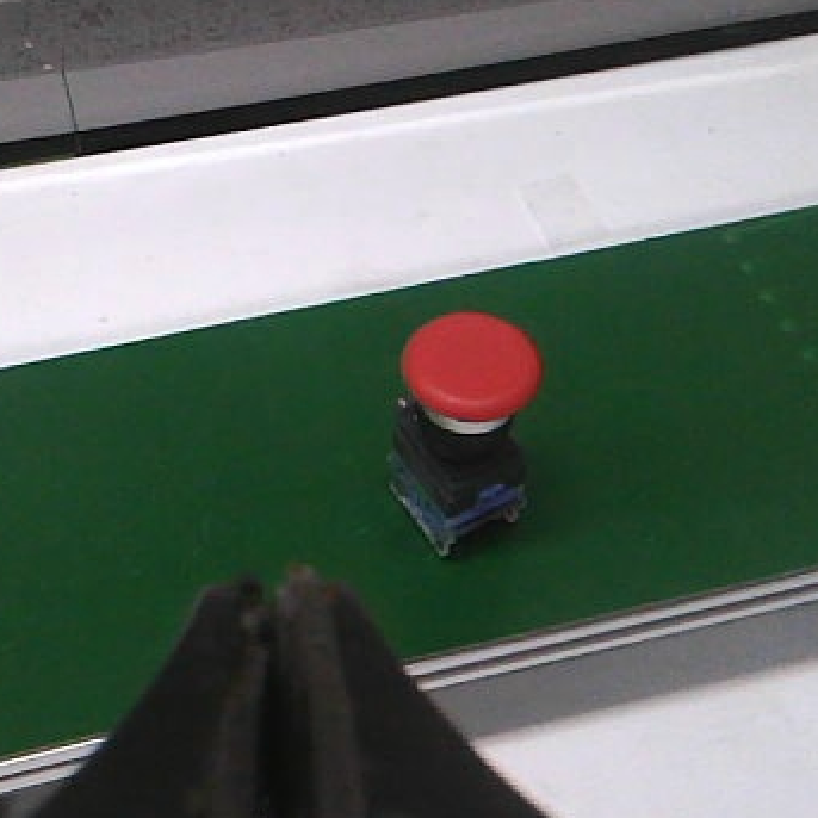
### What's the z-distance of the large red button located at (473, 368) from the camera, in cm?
roughly 32.3 cm

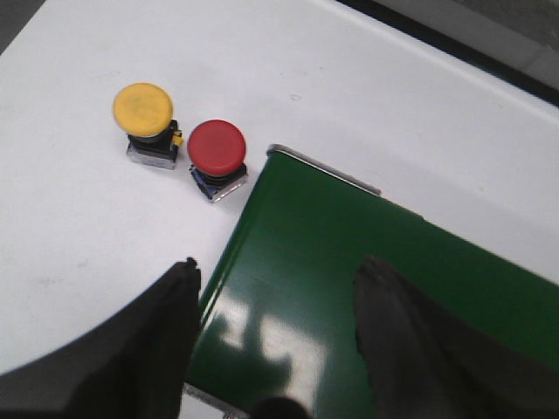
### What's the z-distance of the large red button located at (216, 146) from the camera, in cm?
roughly 27.7 cm

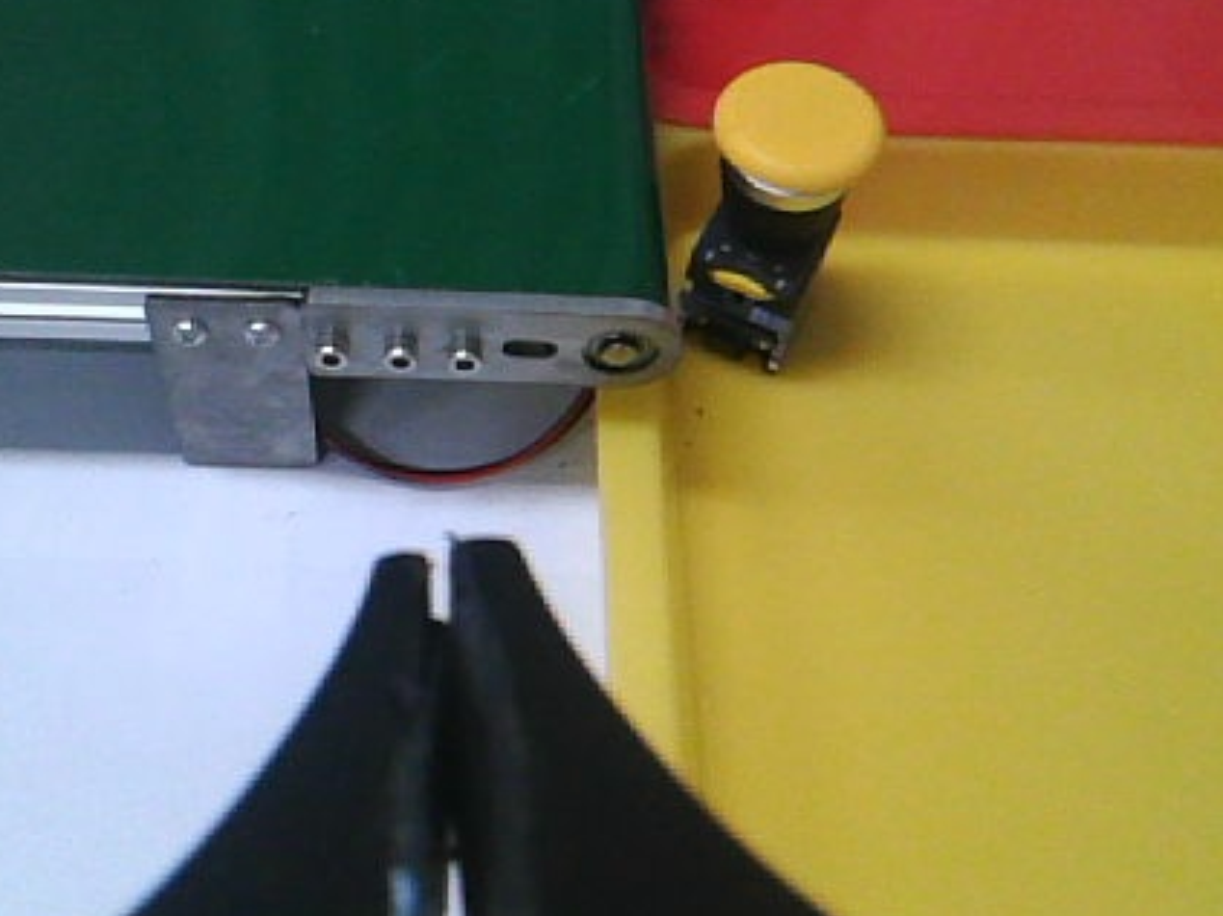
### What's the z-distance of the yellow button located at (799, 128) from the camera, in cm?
roughly 31.7 cm

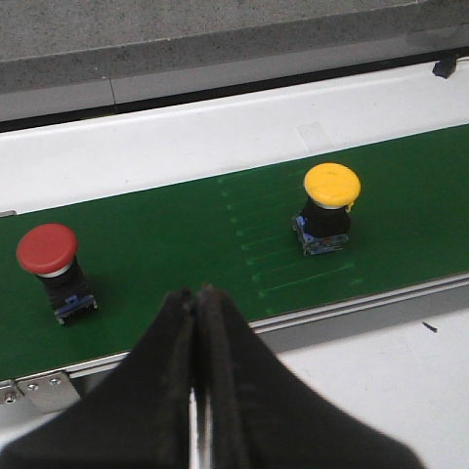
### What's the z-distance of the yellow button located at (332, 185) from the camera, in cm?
roughly 33.5 cm

